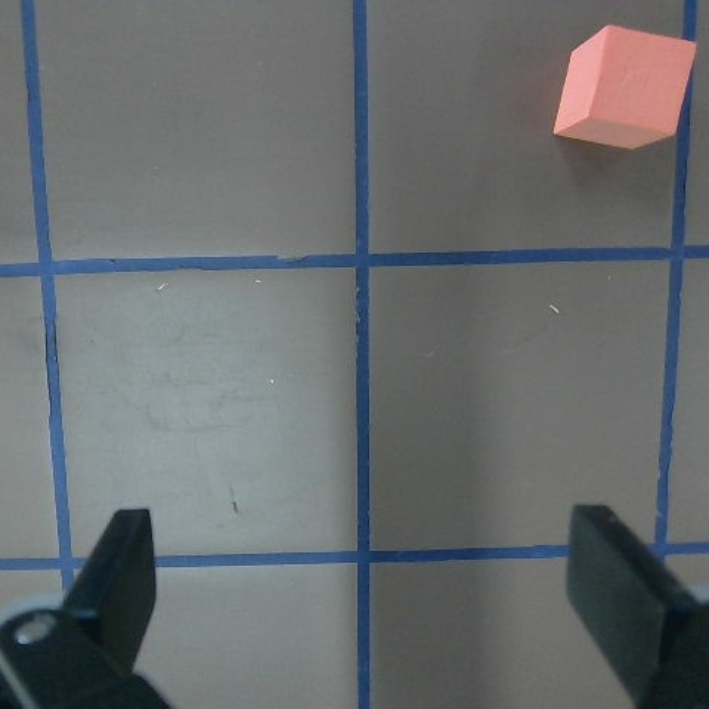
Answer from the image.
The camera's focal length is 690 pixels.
### How far would my fingertips travel in a straight line to get to the block at (628, 74)?
I'd put it at 414 mm.

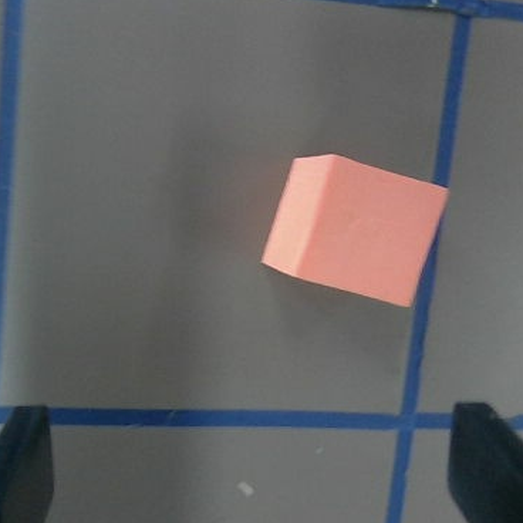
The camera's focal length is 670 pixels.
### How far would my fingertips travel in a straight line to get to the orange block?
I'd put it at 174 mm.

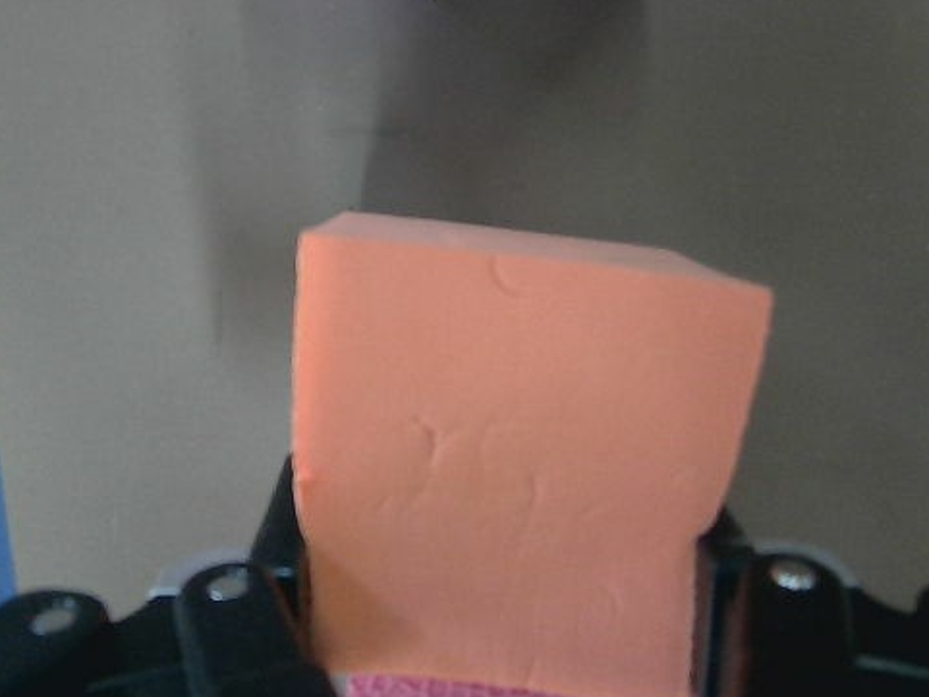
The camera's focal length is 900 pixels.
### How far would my fingertips travel in a straight line to get to the orange block?
I'd put it at 42 mm.

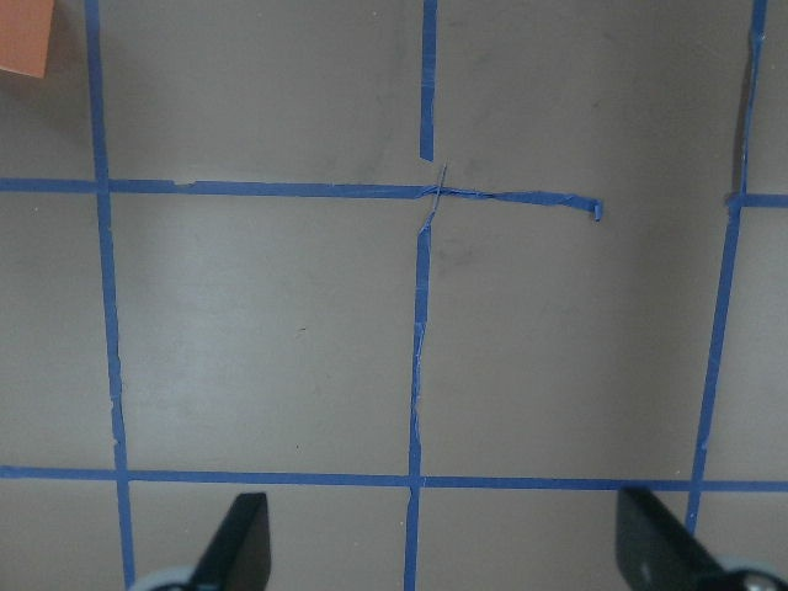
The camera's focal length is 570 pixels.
### How far would my fingertips travel in a straight line to get to the orange block?
I'd put it at 422 mm.

